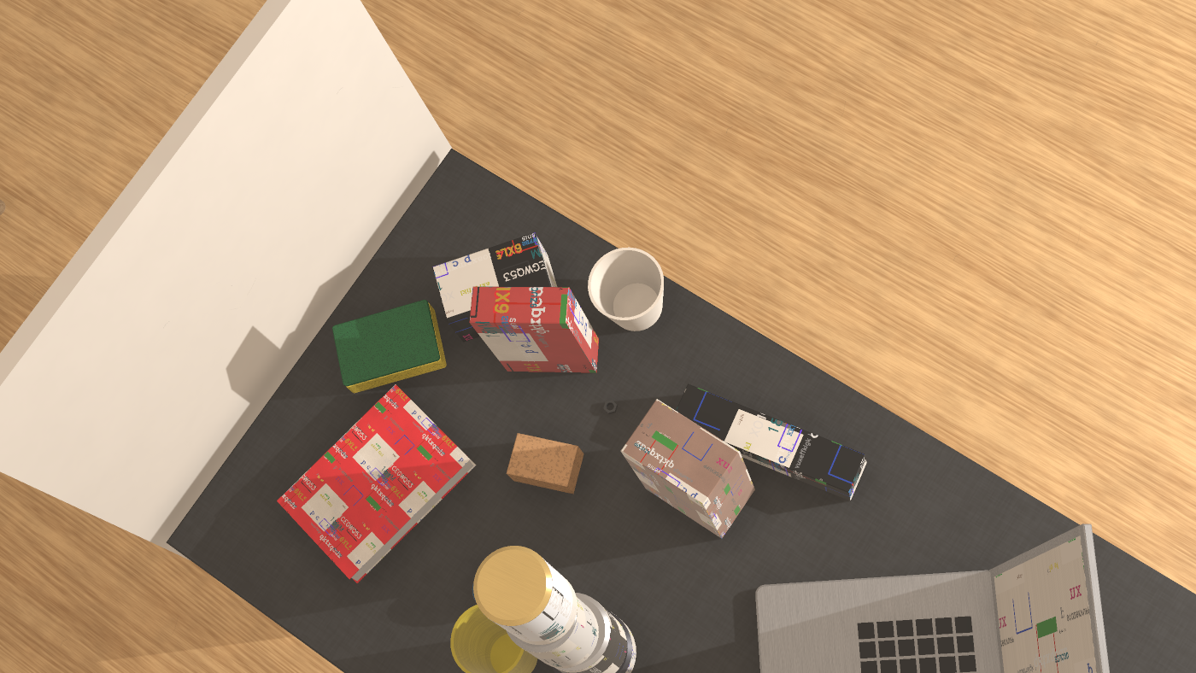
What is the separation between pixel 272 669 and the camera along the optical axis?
2586mm

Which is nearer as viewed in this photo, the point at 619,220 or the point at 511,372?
the point at 511,372

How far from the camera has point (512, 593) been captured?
1.450 meters

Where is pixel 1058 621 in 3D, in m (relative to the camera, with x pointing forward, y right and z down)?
(1.604, 0.415, 0.257)

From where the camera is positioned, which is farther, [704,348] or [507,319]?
[704,348]

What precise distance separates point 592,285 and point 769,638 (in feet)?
1.328

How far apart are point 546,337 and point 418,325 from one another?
7.53 inches

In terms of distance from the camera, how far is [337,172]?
1866 mm

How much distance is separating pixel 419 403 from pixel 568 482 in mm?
203

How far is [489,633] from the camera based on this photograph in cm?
180.8

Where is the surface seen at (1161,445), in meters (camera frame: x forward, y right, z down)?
(2.465, 0.780, 0.151)

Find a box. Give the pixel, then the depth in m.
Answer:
(535, 329), 1.767 m

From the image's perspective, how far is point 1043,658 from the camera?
163.4 cm

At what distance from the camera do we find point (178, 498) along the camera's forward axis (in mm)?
1949

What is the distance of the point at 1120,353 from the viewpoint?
251.3 cm

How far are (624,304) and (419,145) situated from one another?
0.300m

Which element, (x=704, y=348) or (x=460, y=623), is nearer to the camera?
(x=460, y=623)

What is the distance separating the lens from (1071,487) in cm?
246.9
